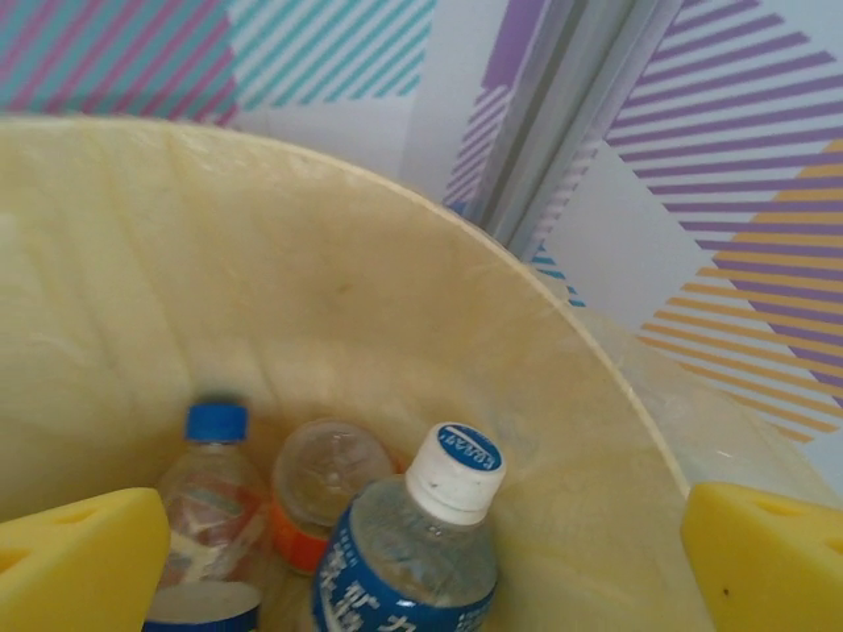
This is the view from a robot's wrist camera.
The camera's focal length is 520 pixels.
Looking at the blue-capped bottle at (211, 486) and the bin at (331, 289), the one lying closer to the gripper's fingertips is the bin.
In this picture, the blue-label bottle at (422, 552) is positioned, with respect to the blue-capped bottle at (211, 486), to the right.
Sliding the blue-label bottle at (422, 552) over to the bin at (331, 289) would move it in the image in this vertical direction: up.
